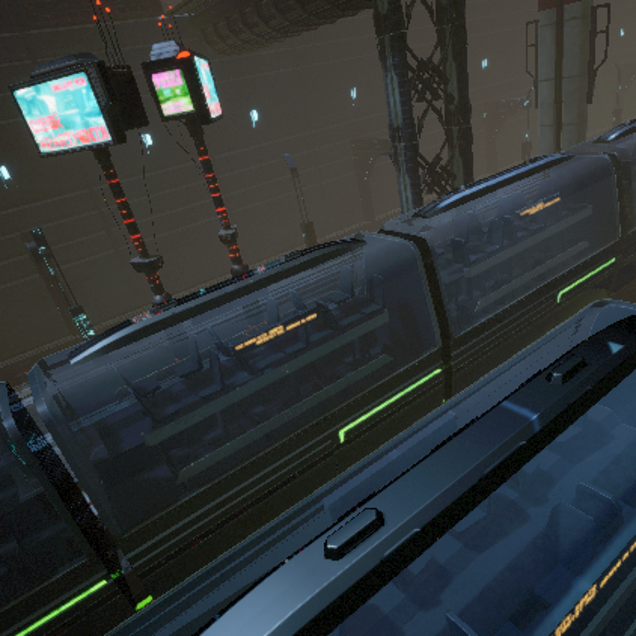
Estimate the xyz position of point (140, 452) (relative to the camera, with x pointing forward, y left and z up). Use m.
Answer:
(10.99, 3.91, -3.05)

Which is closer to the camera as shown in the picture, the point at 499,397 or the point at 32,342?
the point at 499,397

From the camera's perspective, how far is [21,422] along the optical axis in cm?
816

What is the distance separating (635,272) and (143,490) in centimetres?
1743

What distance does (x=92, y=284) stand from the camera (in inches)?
951

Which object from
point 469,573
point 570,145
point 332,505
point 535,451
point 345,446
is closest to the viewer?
point 535,451

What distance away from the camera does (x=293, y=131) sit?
2771 centimetres

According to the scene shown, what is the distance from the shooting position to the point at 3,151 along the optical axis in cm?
2124

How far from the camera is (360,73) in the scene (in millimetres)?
29063

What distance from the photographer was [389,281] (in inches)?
482

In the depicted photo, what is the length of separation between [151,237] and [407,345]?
1679cm

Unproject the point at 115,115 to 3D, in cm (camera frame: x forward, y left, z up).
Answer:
(1101, 426, 428)

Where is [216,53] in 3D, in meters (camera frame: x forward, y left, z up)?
(24.43, 4.71, 12.56)

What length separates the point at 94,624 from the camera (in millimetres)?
8601

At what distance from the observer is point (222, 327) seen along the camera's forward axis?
68.8ft

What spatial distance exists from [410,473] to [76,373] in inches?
750

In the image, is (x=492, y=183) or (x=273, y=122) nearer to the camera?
(x=492, y=183)

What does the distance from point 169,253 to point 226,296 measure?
17.4 m

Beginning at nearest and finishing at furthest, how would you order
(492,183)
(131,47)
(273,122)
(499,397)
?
1. (492,183)
2. (499,397)
3. (131,47)
4. (273,122)

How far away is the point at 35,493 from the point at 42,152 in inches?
305

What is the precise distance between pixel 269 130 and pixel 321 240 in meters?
6.66

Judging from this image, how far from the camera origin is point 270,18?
1893 cm

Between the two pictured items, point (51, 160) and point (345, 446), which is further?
point (51, 160)
